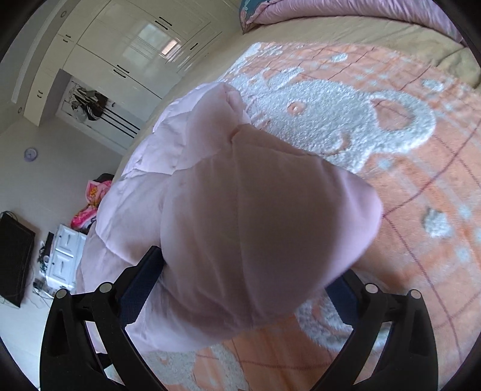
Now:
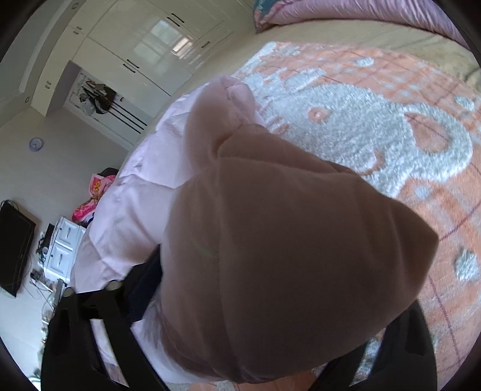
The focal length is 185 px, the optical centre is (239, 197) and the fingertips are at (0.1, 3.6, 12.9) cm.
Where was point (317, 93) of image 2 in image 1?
[295, 89]
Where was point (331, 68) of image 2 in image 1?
[308, 66]
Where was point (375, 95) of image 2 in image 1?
[346, 87]
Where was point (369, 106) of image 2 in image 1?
[340, 97]
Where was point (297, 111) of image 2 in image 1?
[277, 106]
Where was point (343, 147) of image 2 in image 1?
[315, 134]
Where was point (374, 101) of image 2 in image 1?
[344, 93]
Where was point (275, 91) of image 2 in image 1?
[259, 90]
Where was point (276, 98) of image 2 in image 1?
[260, 96]
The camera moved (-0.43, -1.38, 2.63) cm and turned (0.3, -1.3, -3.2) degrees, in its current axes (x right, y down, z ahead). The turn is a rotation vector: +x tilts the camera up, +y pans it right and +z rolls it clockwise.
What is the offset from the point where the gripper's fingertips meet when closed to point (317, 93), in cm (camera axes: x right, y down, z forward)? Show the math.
Same point in image 1: (295, 89)
Lens distortion: too large to triangulate
Depth ≈ 16.8 cm
Right of the camera ≈ 8.6 cm
Down from the camera ≈ -11.6 cm
From the fingertips = (right, down, depth) − fingertips = (8.6, -11.6, 16.8) − (0.1, 3.6, 12.9) = (8.5, -15.2, 3.9) cm
Between the fingers? no
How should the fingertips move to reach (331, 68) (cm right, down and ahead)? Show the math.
Same point in image 1: (308, 66)
Lens distortion: too large to triangulate
Depth ≈ 17.2 cm
Right of the camera ≈ 11.8 cm
Down from the camera ≈ -16.6 cm
From the fingertips = (right, down, depth) − fingertips = (11.8, -16.6, 17.2) − (0.1, 3.6, 12.9) = (11.7, -20.2, 4.3) cm
Between the fingers? no
